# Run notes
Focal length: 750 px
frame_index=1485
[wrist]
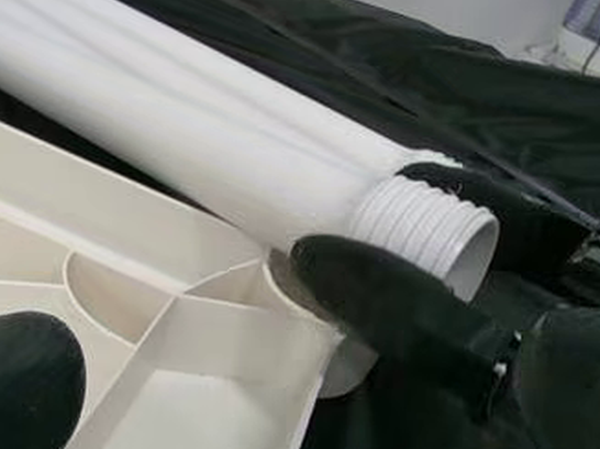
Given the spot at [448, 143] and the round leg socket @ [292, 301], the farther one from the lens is the spot at [448, 143].
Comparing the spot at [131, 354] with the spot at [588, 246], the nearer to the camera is the spot at [131, 354].
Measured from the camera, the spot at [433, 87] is 56.5 cm away.
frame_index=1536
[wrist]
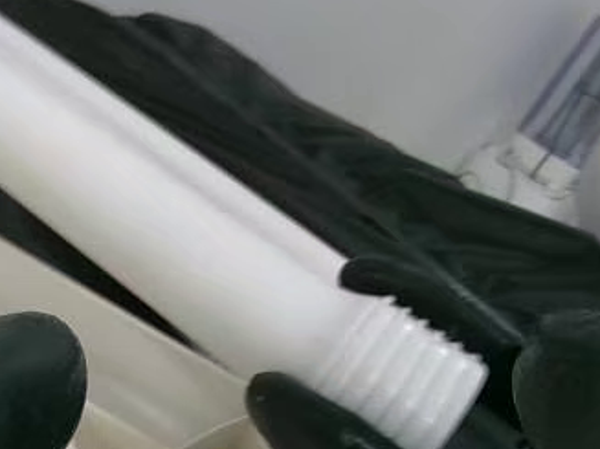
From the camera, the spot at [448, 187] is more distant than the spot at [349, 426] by 43.7 cm.
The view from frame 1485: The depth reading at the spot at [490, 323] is 19.2 cm.
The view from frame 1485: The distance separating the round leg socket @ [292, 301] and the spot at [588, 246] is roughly 9.4 cm.
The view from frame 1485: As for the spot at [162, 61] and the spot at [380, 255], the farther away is the spot at [162, 61].
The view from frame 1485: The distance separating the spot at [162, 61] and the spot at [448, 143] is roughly 20.5 cm.
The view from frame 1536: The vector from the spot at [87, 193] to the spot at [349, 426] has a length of 9.5 cm.
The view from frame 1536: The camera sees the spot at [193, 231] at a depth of 19.8 cm.
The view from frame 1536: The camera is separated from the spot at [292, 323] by 19.6 cm.
